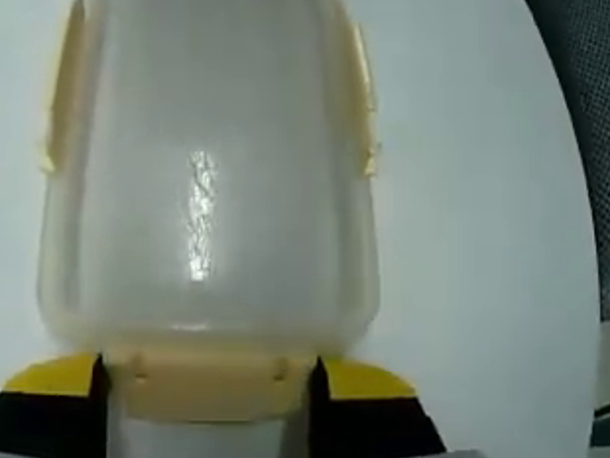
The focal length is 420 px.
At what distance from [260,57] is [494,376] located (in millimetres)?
158

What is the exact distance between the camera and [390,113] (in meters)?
0.164

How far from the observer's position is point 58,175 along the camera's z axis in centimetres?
11.9

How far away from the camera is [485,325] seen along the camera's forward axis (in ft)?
0.510

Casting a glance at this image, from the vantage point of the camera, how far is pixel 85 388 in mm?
85

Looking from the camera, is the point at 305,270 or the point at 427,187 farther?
the point at 427,187

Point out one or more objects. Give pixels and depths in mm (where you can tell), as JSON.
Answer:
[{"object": "clear plastic container", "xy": [207, 152]}, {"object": "end latch", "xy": [205, 392], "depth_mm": 111}]

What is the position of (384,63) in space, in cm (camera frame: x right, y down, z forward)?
(3.7, -7.0, 16.9)

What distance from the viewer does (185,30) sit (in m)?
0.139

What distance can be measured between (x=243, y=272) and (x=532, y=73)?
0.187m

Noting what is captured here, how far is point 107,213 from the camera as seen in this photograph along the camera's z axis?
4.76 inches

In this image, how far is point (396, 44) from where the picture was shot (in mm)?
174

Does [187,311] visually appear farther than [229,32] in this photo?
No

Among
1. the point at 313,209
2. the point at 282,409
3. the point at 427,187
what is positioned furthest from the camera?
the point at 427,187

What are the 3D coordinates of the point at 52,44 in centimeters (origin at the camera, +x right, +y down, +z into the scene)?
(-10.2, -7.5, 13.6)

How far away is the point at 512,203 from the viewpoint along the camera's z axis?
0.171 m

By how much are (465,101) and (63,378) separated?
186mm

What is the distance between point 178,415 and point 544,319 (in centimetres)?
15.4
